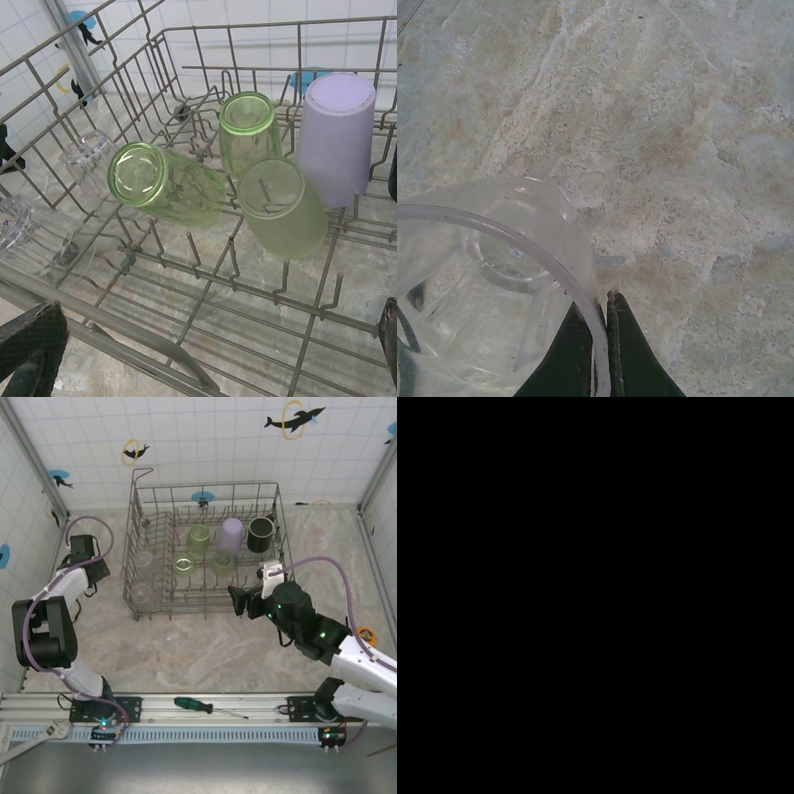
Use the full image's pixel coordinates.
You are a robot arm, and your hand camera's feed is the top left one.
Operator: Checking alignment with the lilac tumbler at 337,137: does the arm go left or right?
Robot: Right
